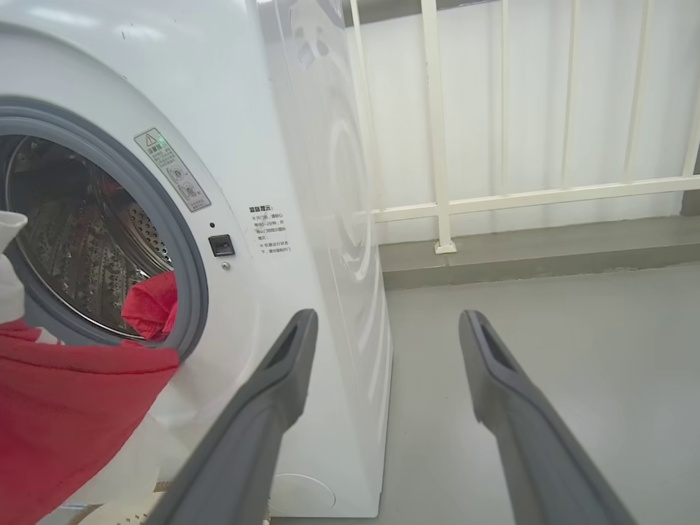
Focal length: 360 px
From the viewpoint of this photo, point [360, 348] is 511 mm away.
Between point [475, 139] and point [117, 111], the one lying at greater depth is point [475, 139].
Along the camera's viewing axis, point [539, 33] is 1082 mm out.
